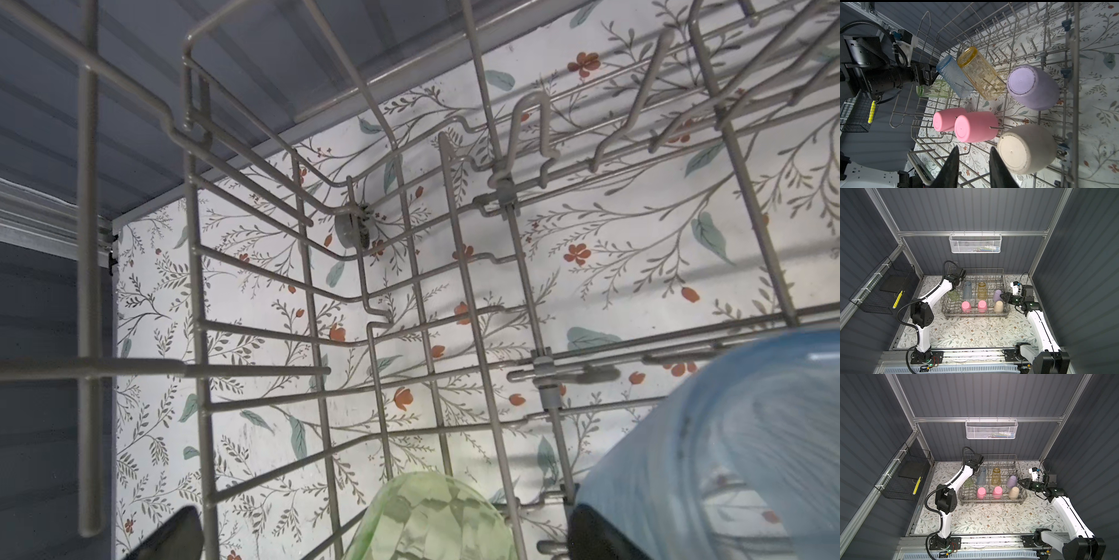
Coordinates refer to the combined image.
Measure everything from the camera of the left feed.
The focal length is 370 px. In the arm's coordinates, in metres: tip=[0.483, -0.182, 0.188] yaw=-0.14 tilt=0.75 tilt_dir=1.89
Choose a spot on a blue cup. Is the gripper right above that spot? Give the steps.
Blue cup: at (756, 470)
Spot straight below the gripper: (480, 442)
Error right in the picture ~ 0.075 m
Error up in the picture ~ 0.018 m (as if seen from straight overhead; perspective puts the point's pixel below the landing spot)
Picture right, in the arm's axes = (cos(yaw), sin(yaw)) = (cos(-0.14), sin(-0.14)) = (0.990, -0.140)
Picture up, in the arm's axes = (-sin(yaw), cos(yaw)) = (0.140, 0.990)
Move = error right * picture right + error up * picture up = 0.075 * (0.990, -0.140) + 0.018 * (0.140, 0.990) = (0.077, 0.007) m
New position = tip + move = (0.483, -0.182) + (0.077, 0.007) = (0.560, -0.175) m
Distance to move = sqrt(0.077**2 + 0.007**2) = 0.077 m
Lined up (within 0.02 m)? 0.077 >= 0.02, so no
